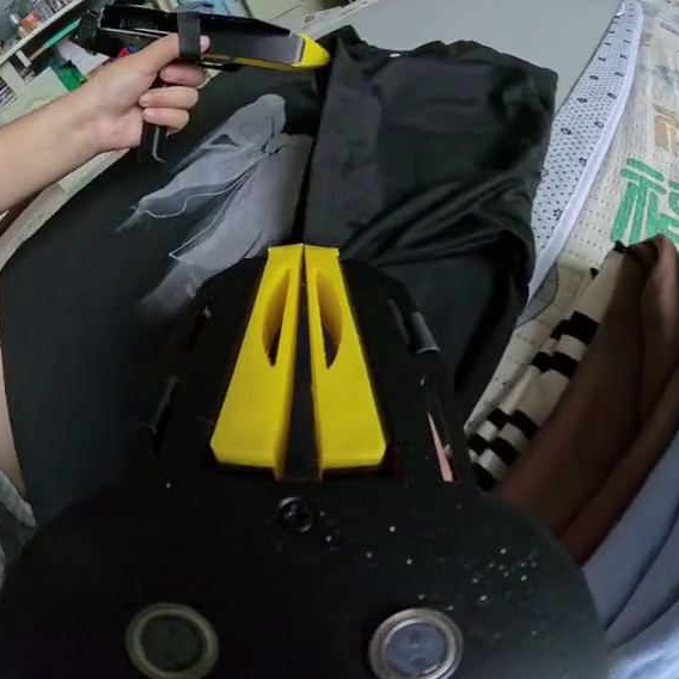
- depth to the point at (525, 265): 0.211 meters
- the point at (283, 216) range from camera: 0.291 meters
- the point at (440, 14) or the point at (550, 108) in front: the point at (550, 108)
- the point at (111, 205) distance from viewpoint: 0.390 meters
- sensor-to-point at (543, 130) distance: 0.238 meters
